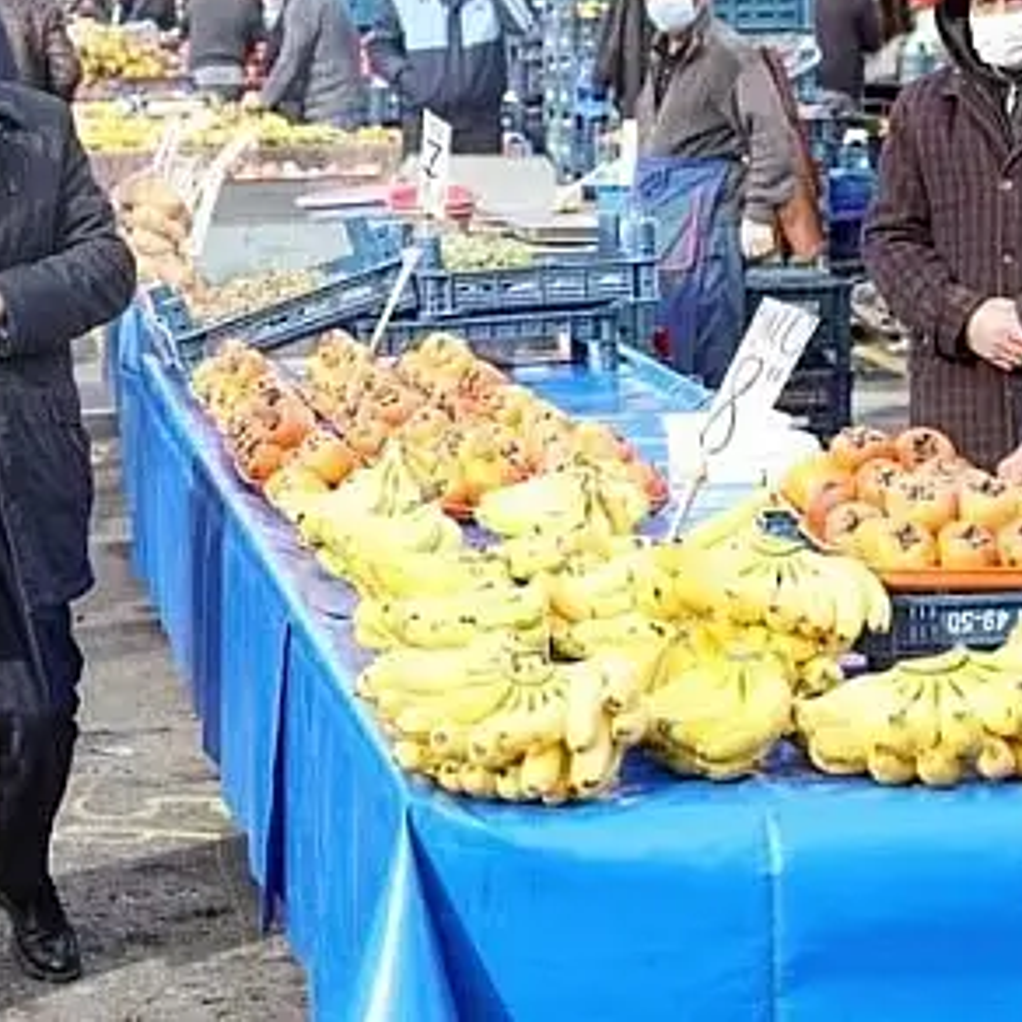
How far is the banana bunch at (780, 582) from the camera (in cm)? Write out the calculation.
Opposite edges: (672, 560), (890, 609)
Real size ≈ 28.6 cm
Size in the image = √((890 − 672)² + (609 − 560)²) = 223 px
Focal length ≈ 2770 px
Depth = focal length × real size / size in the image = 2770 × 28.6 / 223 = 355.3 cm
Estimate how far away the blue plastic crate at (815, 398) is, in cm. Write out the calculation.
Opposite edges: (777, 403), (853, 403)
Real size ≈ 25.2 cm
Size in the image = 853 − 777 = 76 px
Depth = focal length × real size / size in the image = 2770 × 25.2 / 76 = 918.5 cm
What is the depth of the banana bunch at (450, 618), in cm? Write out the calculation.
Opposite edges: (353, 628), (548, 607)
Real size ≈ 26.2 cm
Size in the image = √((548 − 353)² + (628 − 607)²) = 196 px
Depth = focal length × real size / size in the image = 2770 × 26.2 / 196 = 370.3 cm
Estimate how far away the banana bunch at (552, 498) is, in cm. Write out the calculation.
Opposite edges: (473, 511), (654, 506)
Real size ≈ 28.4 cm
Size in the image = √((654 − 473)² + (511 − 506)²) = 181 px
Depth = focal length × real size / size in the image = 2770 × 28.4 / 181 = 434.6 cm
